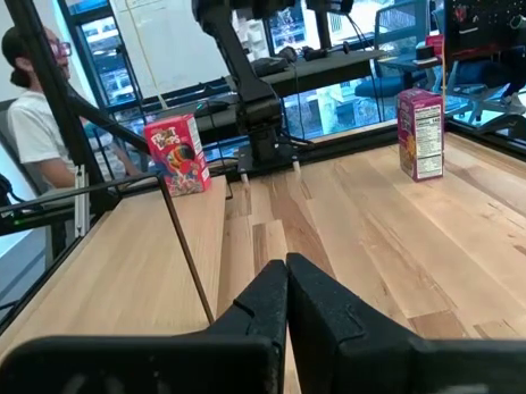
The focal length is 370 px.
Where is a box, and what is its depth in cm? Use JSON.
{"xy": [170, 134], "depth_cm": 57.2}
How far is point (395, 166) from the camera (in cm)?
63.4
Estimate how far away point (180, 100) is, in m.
3.424
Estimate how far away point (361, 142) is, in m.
0.763
